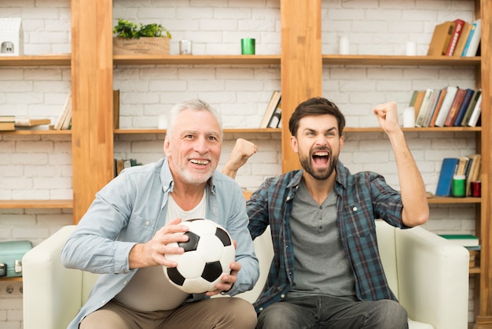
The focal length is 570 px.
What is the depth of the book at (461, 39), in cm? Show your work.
Edges: (470, 23), (456, 56)
Real span ≈ 24.0 cm
Span in the image = √((470 - 456)² + (56 - 23)²) = 36 px
Distance from the camera = focal length × real span / span in the image = 570 × 24.0 / 36 = 380.0 cm
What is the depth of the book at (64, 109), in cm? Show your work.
Edges: (71, 93), (54, 129)
Real span ≈ 25.6 cm
Span in the image = √((71 - 54)² + (129 - 93)²) = 40 px
Distance from the camera = focal length × real span / span in the image = 570 × 25.6 / 40 = 364.8 cm
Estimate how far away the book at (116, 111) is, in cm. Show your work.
Edges: (116, 89), (116, 129)
Real span ≈ 25.4 cm
Span in the image = 129 - 89 = 40 px
Distance from the camera = focal length × real span / span in the image = 570 × 25.4 / 40 = 361.9 cm
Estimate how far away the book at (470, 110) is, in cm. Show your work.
Edges: (478, 89), (463, 126)
Real span ≈ 26.4 cm
Span in the image = √((478 - 463)² + (126 - 89)²) = 40 px
Distance from the camera = focal length × real span / span in the image = 570 × 26.4 / 40 = 376.2 cm
